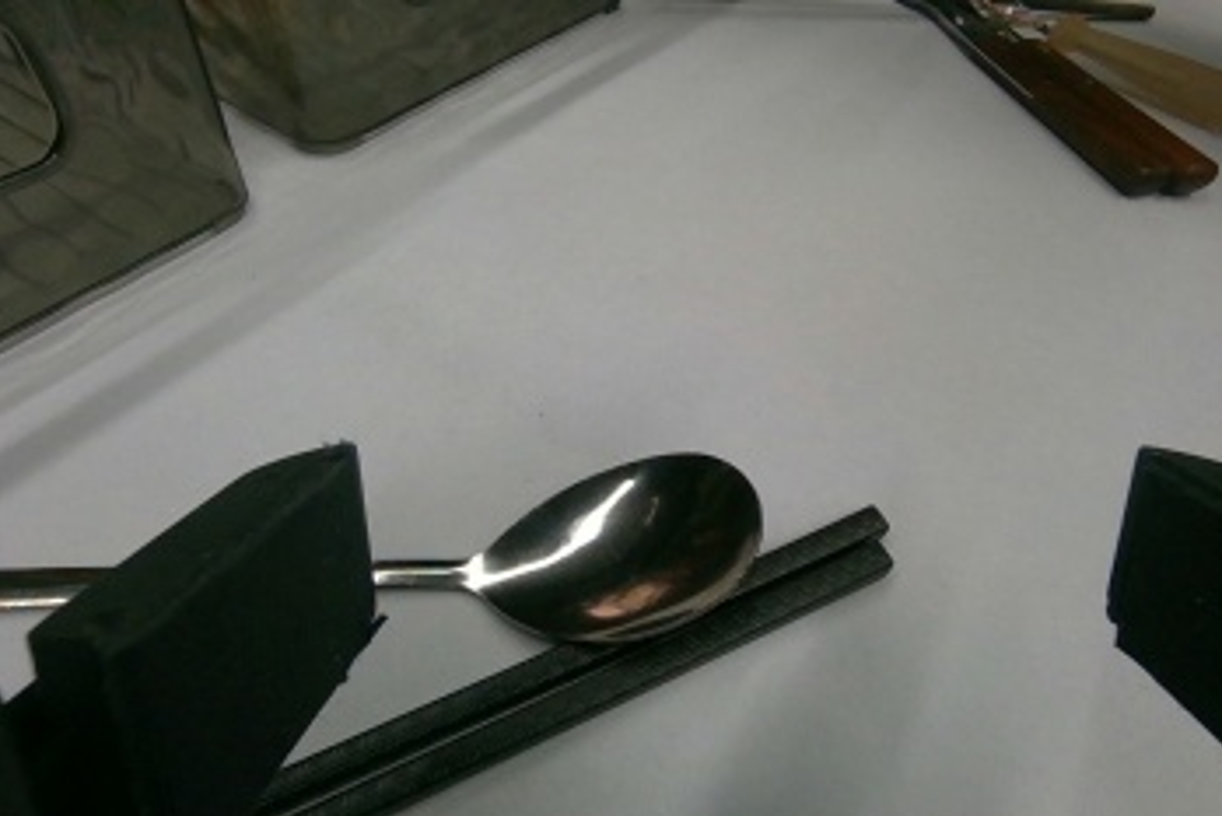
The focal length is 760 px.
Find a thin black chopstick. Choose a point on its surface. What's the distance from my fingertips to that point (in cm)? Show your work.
Where the fingertips would meet: pixel (737, 470), depth: about 11.4 cm
Thin black chopstick: pixel (397, 761), depth: about 11.9 cm
Forward = object depth - fingertip depth = 11.9 - 11.4 = 0.5 cm
Right of the fingertips: about -5.3 cm
Down from the fingertips: about 4.6 cm
Distance = sqrt(forward^2 + right^2 + down^2) = sqrt(0.5^2 + (-5.3)^2 + 4.6^2) = 7.0 cm
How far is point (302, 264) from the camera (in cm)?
18.5
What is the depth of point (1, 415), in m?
0.148
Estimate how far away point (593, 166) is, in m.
0.228
